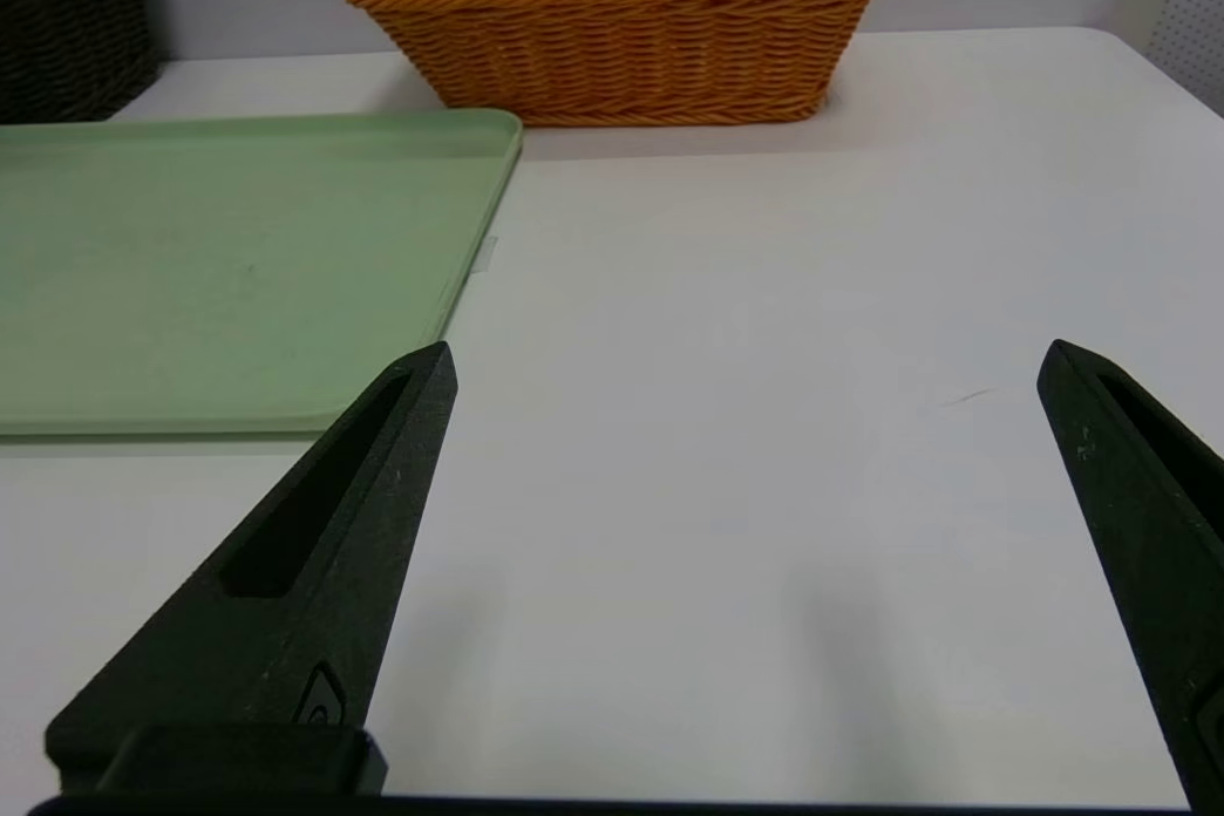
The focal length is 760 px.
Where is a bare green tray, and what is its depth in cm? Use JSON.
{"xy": [190, 272], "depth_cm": 34.1}
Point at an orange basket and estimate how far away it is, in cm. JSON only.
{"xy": [576, 49], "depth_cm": 41.4}
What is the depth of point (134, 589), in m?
0.221
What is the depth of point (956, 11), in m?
0.554
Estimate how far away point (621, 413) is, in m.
0.266
